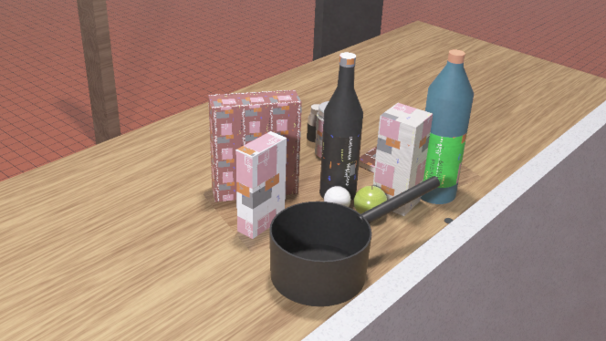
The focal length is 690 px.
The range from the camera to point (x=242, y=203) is 1.3m.
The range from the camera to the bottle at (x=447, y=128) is 1.3m.
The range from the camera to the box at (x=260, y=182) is 1.2m.
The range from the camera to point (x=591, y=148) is 0.6m.
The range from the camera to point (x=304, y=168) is 1.5m.
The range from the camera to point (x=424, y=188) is 1.2m.
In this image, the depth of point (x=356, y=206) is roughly 1.3m.
